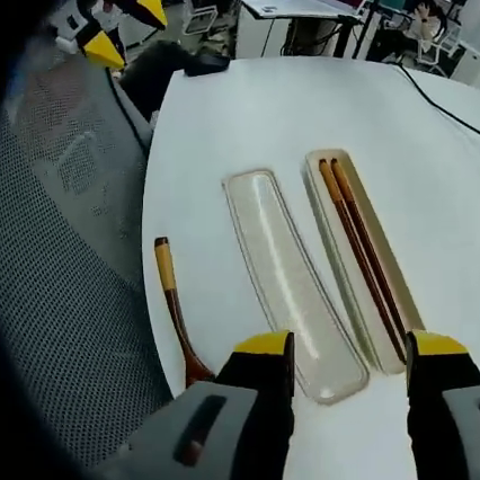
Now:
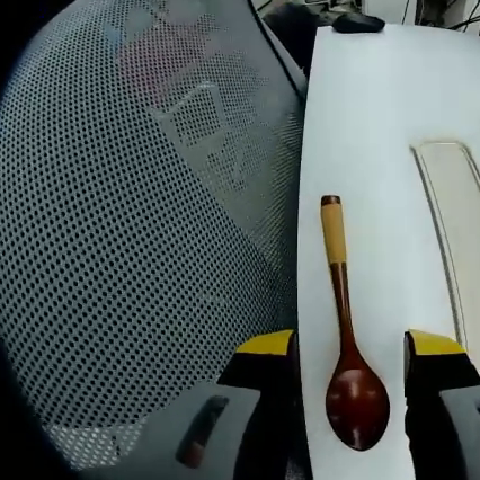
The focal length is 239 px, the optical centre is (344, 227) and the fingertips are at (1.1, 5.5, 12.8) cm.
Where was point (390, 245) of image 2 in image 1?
[206, 268]
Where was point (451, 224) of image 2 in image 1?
[254, 242]
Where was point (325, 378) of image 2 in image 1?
[181, 383]
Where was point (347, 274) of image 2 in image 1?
[178, 297]
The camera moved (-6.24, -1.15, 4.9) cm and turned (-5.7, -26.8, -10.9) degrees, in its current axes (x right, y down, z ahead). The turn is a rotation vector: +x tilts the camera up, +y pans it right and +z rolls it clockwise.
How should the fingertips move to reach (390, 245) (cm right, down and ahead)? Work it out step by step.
Match in image 1: (206, 268)
Lens distortion: too large to triangulate
Depth by eye ≈ 17.1 cm
Right of the camera = (x - centre x) * depth / focal length = (390 - 344) * 17.1 / 239 = 3.3 cm
Down from the camera = (y - centre y) * depth / focal length = (245 - 227) * 17.1 / 239 = 1.3 cm
From the fingertips = (right, down, depth) - fingertips = (3.3, 1.3, 17.1) - (1.1, 5.5, 12.8) = (2.2, -4.2, 4.3) cm
Would closing now pinch that exact spot? no
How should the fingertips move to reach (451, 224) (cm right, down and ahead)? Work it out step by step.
Match in image 1: (254, 242)
Lens distortion: too large to triangulate
Depth by eye ≈ 17.3 cm
Right of the camera ≈ 8.3 cm
Down from the camera ≈ -0.2 cm
From the fingertips = (right, down, depth) - fingertips = (8.3, -0.2, 17.3) - (1.1, 5.5, 12.8) = (7.2, -5.7, 4.5) cm
Would closing now pinch that exact spot? no
